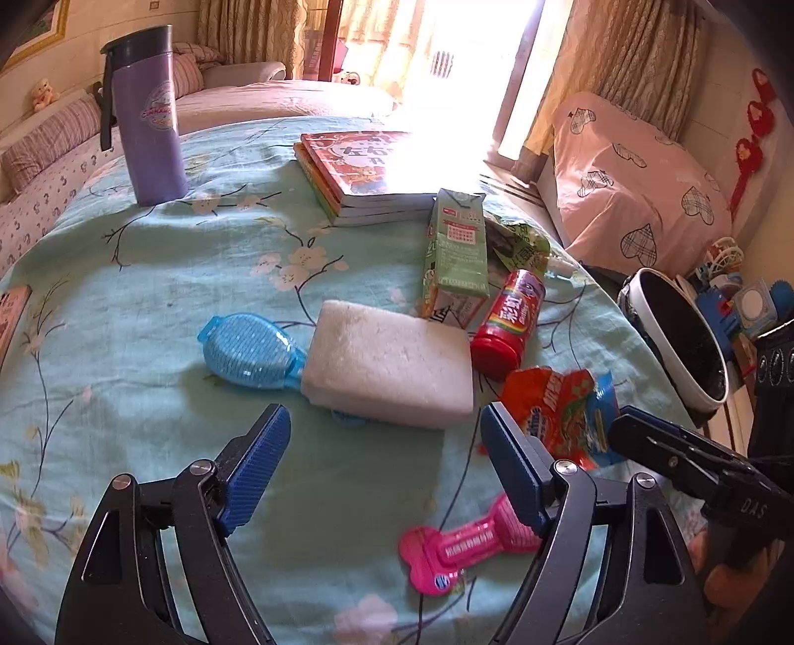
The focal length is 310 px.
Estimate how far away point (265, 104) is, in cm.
96.9
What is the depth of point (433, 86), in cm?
250.8
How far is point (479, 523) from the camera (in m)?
0.12
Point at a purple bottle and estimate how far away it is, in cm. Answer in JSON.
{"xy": [155, 166], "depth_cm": 20.7}
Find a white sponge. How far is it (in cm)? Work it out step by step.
Position in the image: (376, 363)
Edge pixels: (309, 348), (472, 386)
Size in the image = √((472 − 309)² + (386 − 348)²) = 167 px
Real size ≈ 7.9 cm
Depth = focal length × real size / size in the image = 310 × 7.9 / 167 = 14.7 cm
